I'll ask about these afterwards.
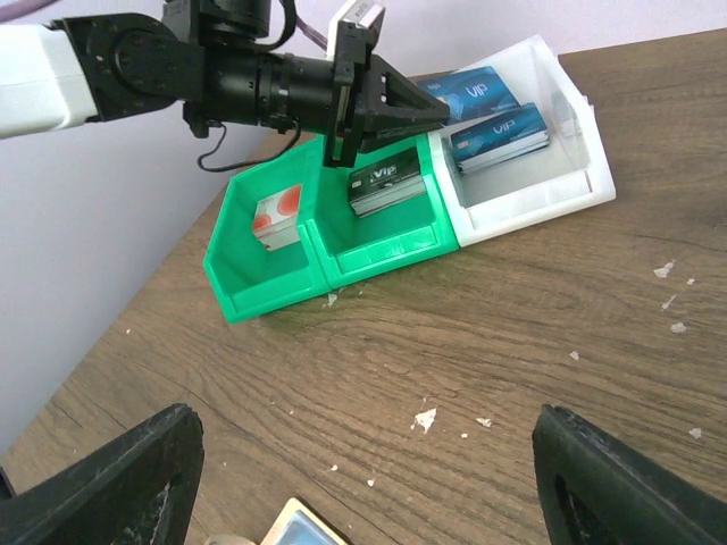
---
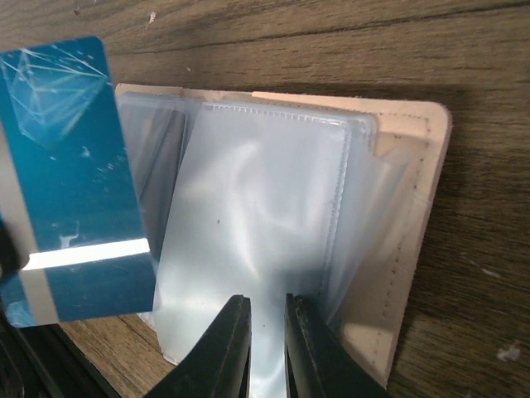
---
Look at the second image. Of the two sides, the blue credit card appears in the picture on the left.
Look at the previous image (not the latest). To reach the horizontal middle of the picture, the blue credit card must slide left.
